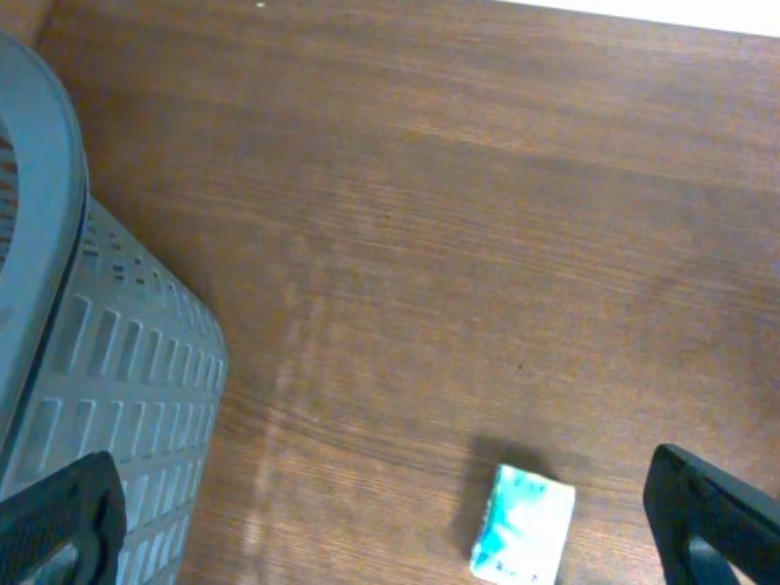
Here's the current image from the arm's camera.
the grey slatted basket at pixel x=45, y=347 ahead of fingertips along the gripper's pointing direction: 6 cm
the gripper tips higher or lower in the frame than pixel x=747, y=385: lower
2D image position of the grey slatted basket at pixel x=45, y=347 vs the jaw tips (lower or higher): higher
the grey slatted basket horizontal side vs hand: left
